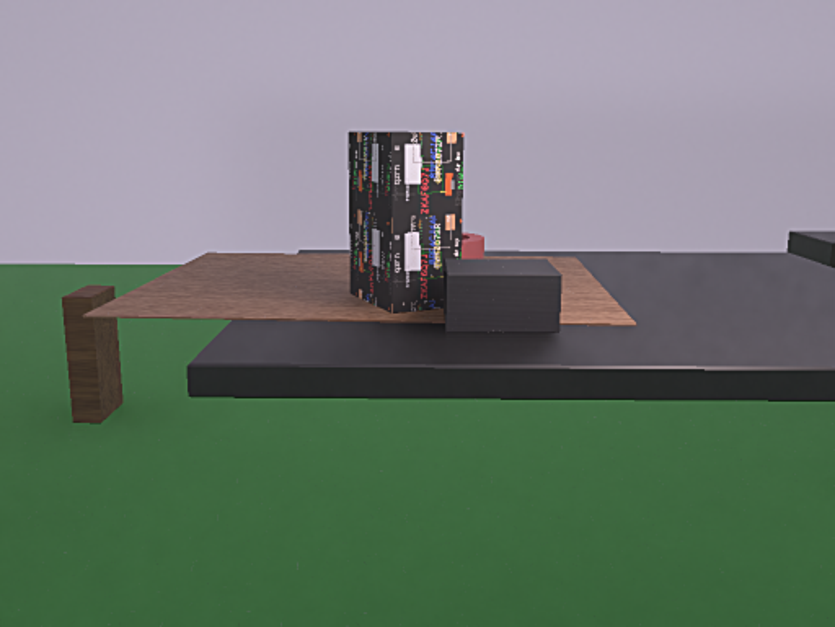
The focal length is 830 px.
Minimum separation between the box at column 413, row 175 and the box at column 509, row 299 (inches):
0.5
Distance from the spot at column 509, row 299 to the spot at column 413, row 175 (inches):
6.2
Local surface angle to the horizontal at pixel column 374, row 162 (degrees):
90
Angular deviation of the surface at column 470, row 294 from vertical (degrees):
0
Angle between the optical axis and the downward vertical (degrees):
77
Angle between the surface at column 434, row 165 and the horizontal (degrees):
90
